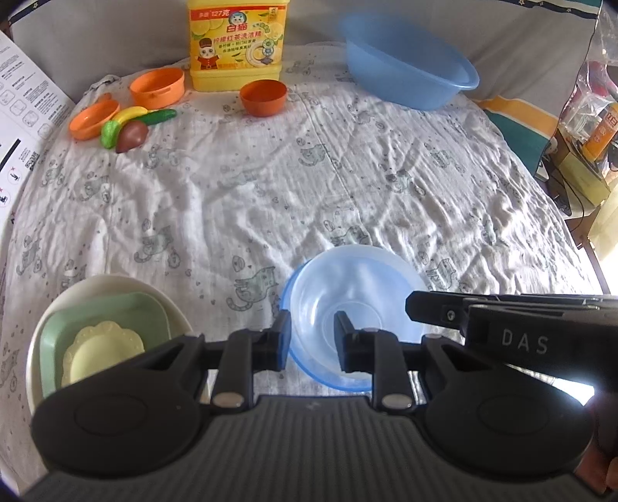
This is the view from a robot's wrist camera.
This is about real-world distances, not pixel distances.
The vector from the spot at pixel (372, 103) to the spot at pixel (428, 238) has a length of 26 centimeters.
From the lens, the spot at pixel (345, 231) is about 28 centimeters away.
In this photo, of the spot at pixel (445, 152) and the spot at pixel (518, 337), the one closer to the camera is the spot at pixel (518, 337).
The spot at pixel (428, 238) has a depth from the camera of 29 centimeters.
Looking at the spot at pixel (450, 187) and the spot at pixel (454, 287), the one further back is the spot at pixel (450, 187).
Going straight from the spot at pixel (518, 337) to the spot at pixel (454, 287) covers 21 centimeters.
